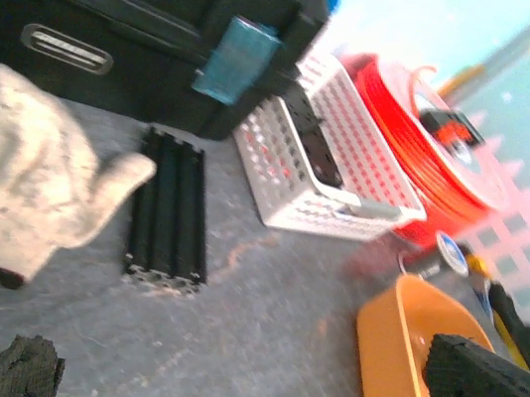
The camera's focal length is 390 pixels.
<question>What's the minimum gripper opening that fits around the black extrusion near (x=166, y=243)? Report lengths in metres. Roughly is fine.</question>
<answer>0.06</answer>
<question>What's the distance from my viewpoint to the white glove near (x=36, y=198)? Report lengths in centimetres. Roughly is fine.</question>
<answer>25</answer>
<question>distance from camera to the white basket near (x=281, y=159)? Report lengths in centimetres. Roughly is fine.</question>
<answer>39</answer>
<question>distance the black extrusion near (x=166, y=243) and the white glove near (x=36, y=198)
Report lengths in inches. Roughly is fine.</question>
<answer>4</answer>
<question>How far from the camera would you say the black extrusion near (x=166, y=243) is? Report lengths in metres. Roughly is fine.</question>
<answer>0.30</answer>
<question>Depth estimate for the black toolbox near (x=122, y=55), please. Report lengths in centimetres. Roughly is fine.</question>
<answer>31</answer>
